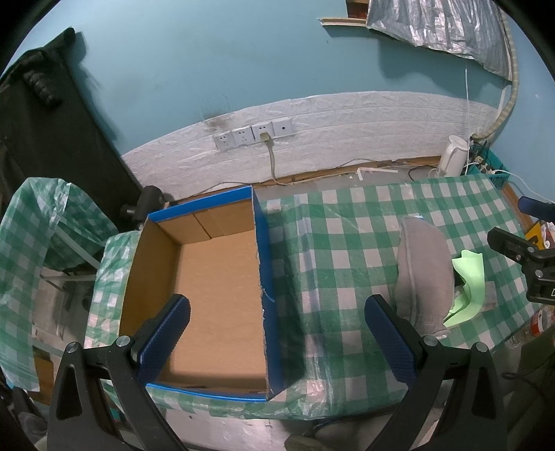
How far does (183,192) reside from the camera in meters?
1.05

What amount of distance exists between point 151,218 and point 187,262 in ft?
0.39

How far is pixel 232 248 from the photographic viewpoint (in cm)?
41.7

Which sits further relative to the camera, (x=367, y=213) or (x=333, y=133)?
(x=333, y=133)

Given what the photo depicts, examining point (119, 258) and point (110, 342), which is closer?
point (110, 342)

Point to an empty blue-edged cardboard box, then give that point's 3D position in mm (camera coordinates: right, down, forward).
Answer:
[215,295], at (-111, 112, 367)

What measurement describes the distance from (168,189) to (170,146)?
0.885 ft

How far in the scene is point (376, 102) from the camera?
27.52 inches

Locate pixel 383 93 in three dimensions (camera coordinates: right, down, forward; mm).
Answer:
(447, -583, 662)

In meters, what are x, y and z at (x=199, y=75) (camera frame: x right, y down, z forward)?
(-0.284, -0.584, 0.587)

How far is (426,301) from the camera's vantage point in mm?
217

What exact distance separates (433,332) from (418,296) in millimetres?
57

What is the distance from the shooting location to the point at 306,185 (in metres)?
1.01

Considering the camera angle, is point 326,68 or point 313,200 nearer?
point 313,200

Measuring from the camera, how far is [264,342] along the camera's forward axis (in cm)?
19.4

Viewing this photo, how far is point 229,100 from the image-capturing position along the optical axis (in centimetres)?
69.0

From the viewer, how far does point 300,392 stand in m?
0.24

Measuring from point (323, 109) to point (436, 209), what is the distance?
0.60 metres
